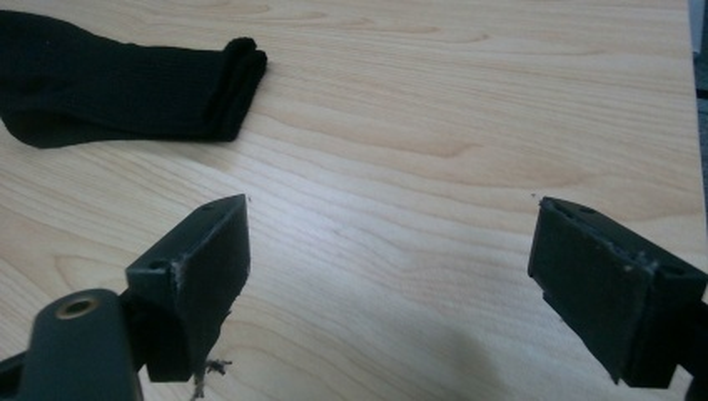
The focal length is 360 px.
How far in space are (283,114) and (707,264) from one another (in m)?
0.197

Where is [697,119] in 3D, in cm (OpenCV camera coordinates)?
(16.4, -3.8, 17.2)

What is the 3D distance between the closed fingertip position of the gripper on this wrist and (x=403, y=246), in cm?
3.9

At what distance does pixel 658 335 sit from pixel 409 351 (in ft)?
0.245

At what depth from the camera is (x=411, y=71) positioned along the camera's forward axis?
21.7cm

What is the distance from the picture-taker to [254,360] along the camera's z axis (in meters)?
0.128

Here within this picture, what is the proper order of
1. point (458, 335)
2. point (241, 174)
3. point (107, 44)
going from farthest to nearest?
1. point (107, 44)
2. point (241, 174)
3. point (458, 335)

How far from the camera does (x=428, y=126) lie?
0.616ft

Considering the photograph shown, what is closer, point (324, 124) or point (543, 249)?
point (543, 249)

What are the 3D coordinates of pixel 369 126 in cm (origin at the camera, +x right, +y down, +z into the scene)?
(0.9, -3.9, 19.2)

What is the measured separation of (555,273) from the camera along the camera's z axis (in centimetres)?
8.7

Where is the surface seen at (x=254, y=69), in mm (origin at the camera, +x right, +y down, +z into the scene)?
(-61, -81, 224)

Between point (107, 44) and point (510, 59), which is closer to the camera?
point (510, 59)

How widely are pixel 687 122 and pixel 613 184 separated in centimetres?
5.7

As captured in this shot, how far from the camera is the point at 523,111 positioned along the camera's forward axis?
0.613 ft

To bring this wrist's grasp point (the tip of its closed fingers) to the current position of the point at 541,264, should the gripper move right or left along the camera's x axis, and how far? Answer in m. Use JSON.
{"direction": "right", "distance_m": 0.039}

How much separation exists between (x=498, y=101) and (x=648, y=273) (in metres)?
0.149

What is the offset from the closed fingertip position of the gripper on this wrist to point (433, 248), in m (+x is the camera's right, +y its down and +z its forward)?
(0.023, 0.013, 0.034)

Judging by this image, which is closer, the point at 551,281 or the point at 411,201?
the point at 551,281

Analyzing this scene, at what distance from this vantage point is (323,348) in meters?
0.128

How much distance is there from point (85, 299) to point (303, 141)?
13.9 centimetres

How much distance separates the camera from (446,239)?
147mm

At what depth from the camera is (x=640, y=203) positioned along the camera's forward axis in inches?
5.82

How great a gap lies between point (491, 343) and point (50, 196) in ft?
0.718

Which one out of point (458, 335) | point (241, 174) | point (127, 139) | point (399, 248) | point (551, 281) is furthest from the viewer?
point (127, 139)

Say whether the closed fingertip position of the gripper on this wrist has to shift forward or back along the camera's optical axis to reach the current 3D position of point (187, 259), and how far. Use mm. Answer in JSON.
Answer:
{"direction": "back", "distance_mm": 45}

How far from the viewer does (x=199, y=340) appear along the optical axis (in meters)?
0.072
